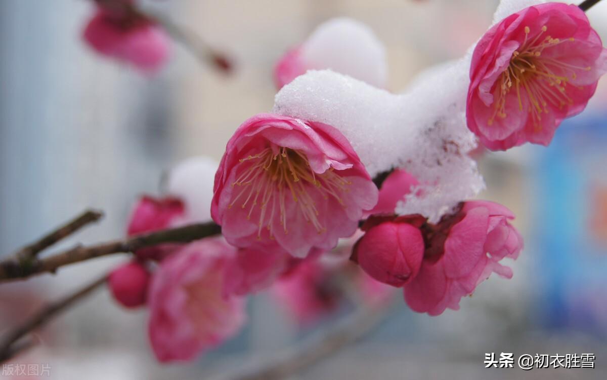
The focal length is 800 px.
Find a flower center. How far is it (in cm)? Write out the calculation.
Position in the image: (284, 185)
Edges: (231, 186), (348, 189)
Size in pixels = sqrt((348 - 231)**2 + (189 - 186)**2) = 117 px
Actual size ~ 1.7 cm
Distance from the camera = focal length * actual size / size in pixels = 800 * 1.7 / 117 = 11.6 cm
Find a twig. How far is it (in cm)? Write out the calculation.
Position in the image: (57, 234)
Edges: (16, 258), (100, 212)
Size in pixels = sqrt((100 - 16)**2 + (258 - 212)**2) = 96 px
Actual size ~ 1.4 cm
Distance from the camera = focal length * actual size / size in pixels = 800 * 1.4 / 96 = 11.7 cm
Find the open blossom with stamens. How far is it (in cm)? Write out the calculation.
Position in the image: (290, 186)
Edges: (215, 183), (376, 189)
Size in pixels = sqrt((376 - 215)**2 + (189 - 183)**2) = 161 px
Actual size ~ 2.3 cm
Distance from the camera = focal length * actual size / size in pixels = 800 * 2.3 / 161 = 11.4 cm
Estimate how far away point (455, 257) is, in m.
0.109
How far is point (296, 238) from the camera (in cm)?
11.6
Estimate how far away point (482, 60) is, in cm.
11.1
